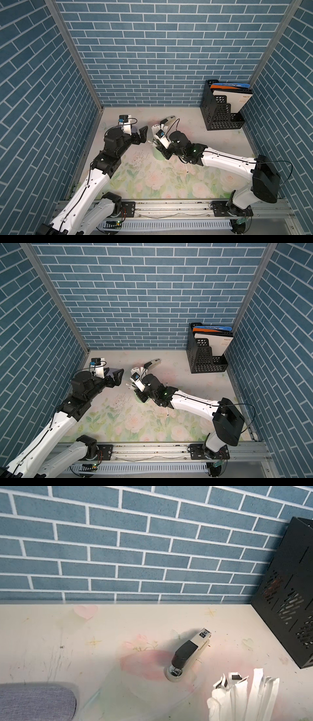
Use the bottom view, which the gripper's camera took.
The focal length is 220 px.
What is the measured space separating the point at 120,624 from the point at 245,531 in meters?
0.384

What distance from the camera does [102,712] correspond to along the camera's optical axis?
1.262 ft

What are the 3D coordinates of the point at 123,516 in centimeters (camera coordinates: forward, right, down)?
(48.1, -6.6, -16.9)

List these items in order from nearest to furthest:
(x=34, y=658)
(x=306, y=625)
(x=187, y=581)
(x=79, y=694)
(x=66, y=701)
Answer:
1. (x=66, y=701)
2. (x=79, y=694)
3. (x=34, y=658)
4. (x=306, y=625)
5. (x=187, y=581)

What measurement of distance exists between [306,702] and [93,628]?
51.1 centimetres

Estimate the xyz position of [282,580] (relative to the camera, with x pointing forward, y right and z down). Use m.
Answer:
(0.549, 0.341, -0.056)

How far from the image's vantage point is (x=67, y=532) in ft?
1.591

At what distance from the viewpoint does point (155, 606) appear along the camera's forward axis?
0.604m

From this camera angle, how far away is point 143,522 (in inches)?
19.44

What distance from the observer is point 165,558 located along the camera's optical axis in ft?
1.834

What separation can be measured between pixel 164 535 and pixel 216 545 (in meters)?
0.143

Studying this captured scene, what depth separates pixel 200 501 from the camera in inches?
19.04

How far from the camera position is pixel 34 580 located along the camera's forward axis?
0.542 meters

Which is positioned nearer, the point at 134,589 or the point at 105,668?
the point at 105,668

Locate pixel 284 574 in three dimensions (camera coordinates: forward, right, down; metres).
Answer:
(0.539, 0.342, -0.072)

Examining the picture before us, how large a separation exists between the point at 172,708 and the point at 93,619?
261 mm

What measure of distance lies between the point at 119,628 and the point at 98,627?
1.77 inches

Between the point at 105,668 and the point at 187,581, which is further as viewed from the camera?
the point at 187,581

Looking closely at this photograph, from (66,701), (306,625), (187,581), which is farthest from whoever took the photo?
(187,581)

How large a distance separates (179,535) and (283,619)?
0.349 metres

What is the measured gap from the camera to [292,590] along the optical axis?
51.9 cm

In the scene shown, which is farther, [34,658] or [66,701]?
[34,658]

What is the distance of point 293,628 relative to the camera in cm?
52.1
